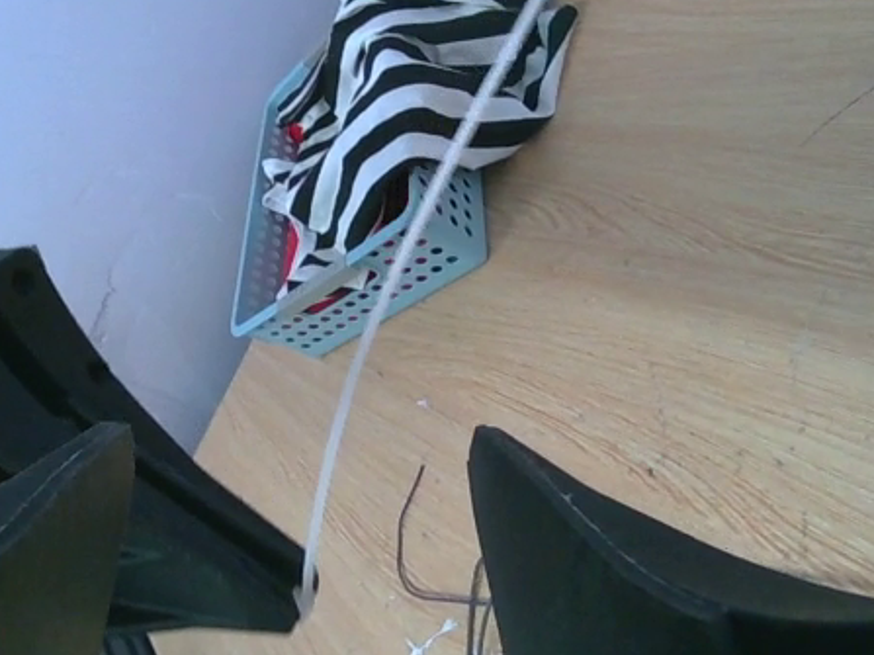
Q: Test item: indicate whether the pale blue basket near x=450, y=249 is located left or right of the gripper.
A: Right
Q: What distance is the pale blue basket from the camera at?
A: 51.3 centimetres
